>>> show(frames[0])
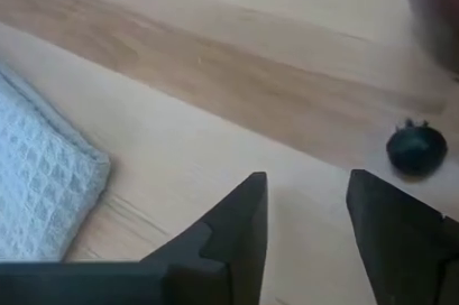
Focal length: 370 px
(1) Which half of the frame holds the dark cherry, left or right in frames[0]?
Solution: right
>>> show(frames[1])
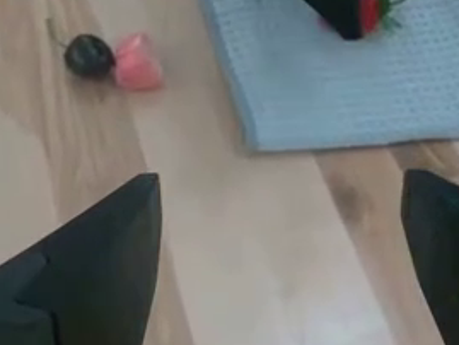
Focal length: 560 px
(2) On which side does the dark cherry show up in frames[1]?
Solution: left
